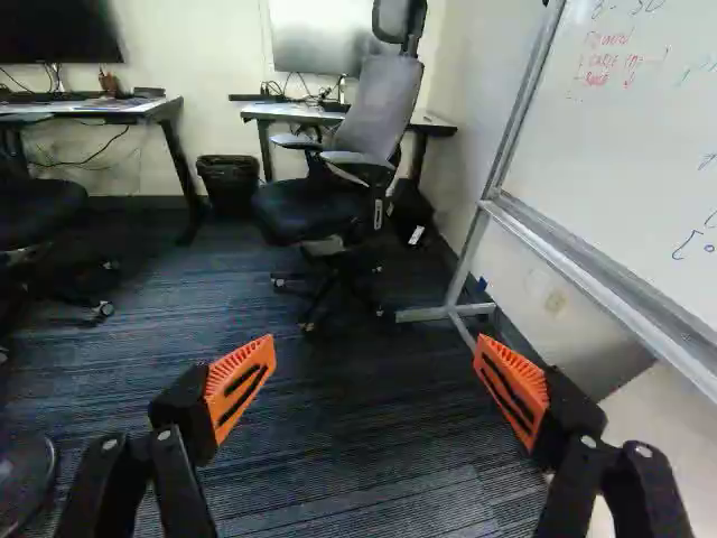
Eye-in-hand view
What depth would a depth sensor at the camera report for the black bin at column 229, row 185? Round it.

~189 centimeters

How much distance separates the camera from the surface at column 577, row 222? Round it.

~66 centimeters

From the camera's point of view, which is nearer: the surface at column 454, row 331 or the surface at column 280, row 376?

The surface at column 280, row 376

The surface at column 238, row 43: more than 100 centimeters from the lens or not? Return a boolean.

True

